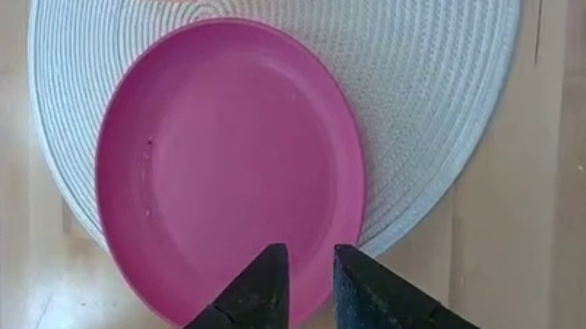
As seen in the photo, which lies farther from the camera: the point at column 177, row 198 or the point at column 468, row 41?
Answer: The point at column 177, row 198.
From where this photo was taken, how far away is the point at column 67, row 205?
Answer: 382 mm.
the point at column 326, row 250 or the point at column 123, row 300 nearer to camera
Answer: The point at column 326, row 250.
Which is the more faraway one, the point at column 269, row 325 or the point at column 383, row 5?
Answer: The point at column 383, row 5.
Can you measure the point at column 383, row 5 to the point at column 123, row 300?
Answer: 281 mm.
